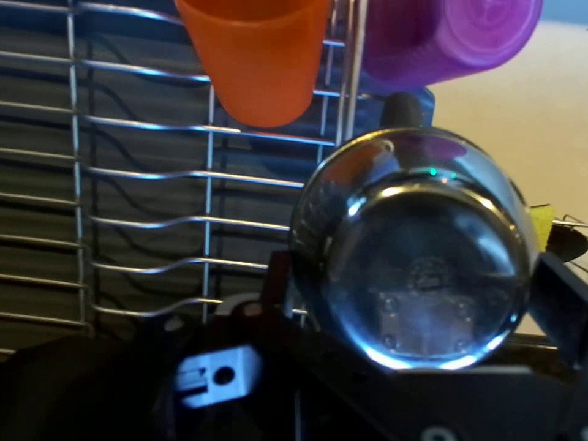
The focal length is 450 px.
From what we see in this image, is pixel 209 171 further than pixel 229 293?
No

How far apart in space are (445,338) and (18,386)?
24.5 cm

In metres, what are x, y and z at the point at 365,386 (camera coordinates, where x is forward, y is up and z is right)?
(0.082, -0.031, 0.013)

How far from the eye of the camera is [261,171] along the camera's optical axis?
0.324 m

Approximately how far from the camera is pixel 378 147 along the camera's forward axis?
0.151 m

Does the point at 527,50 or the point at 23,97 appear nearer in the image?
the point at 23,97

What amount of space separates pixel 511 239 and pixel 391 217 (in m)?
0.038

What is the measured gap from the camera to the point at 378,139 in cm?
15.3

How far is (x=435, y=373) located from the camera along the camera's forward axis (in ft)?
0.307

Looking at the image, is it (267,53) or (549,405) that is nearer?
(549,405)

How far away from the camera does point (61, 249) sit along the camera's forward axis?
34.5cm

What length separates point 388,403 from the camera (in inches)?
2.95

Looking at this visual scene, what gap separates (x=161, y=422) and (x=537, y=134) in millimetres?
575

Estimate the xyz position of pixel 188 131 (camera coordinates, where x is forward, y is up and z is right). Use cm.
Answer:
(32.0, 6.2, -7.3)

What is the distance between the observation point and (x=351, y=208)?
0.453ft

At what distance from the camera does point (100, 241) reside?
347 millimetres

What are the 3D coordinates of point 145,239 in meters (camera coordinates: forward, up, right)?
(0.345, -0.014, -0.111)

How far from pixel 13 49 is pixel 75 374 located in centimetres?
21.6

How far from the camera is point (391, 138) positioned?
0.153m

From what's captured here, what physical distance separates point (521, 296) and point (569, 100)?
49.7 centimetres

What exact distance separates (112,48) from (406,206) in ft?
0.850

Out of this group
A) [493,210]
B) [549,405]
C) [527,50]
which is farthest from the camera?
[527,50]

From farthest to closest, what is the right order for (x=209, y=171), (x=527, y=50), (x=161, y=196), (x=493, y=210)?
1. (x=527, y=50)
2. (x=161, y=196)
3. (x=209, y=171)
4. (x=493, y=210)
